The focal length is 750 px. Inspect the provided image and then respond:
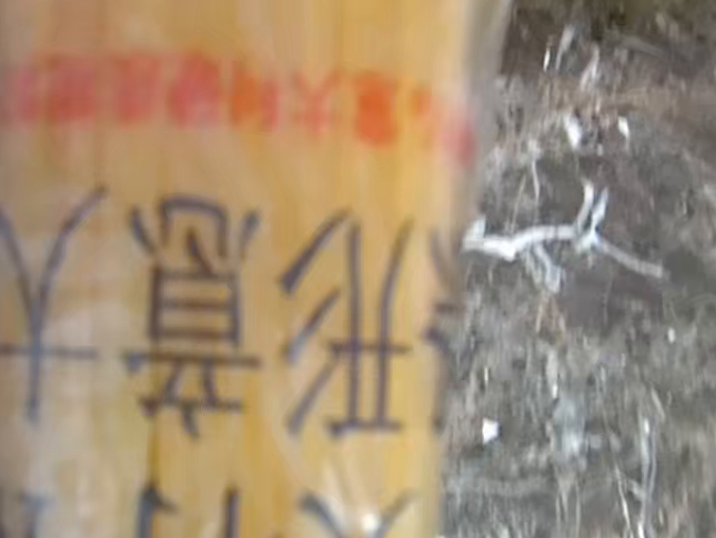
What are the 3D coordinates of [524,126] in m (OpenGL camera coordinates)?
(0.071, 0.060, -0.383)

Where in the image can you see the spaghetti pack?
(197, 396)

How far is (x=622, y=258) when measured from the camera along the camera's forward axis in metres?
0.390

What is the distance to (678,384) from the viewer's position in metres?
0.387

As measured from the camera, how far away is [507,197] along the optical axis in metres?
0.368

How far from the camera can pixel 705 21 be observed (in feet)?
1.498

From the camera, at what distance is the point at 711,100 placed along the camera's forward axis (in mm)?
444

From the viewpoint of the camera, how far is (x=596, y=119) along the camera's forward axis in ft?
1.327

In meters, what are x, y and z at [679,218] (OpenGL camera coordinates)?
(0.148, 0.020, -0.414)

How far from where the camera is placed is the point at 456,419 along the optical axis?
0.326m

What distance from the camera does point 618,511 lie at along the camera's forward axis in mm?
354
